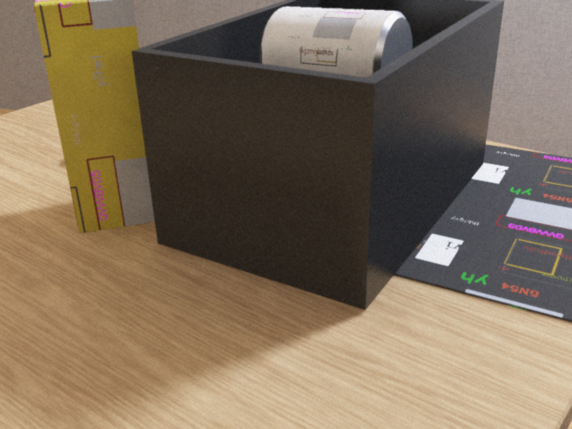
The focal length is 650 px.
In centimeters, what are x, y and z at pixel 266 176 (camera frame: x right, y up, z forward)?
(-1.4, 2.8, 47.1)

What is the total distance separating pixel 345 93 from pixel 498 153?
37.5 cm

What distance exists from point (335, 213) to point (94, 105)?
0.23 meters

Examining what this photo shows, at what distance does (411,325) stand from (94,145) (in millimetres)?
307

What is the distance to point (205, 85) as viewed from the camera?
1.525 ft

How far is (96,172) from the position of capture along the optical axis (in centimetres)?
57.0

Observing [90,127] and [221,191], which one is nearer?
[221,191]

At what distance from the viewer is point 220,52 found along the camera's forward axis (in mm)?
568

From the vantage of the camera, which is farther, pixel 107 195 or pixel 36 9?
pixel 107 195

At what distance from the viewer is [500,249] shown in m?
0.55

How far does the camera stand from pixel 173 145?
50.7cm

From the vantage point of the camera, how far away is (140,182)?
586 mm

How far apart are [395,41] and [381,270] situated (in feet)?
0.59

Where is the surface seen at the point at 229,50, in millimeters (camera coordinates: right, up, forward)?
(-51, 147, 579)

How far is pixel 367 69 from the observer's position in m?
0.49

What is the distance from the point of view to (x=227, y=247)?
0.52 metres
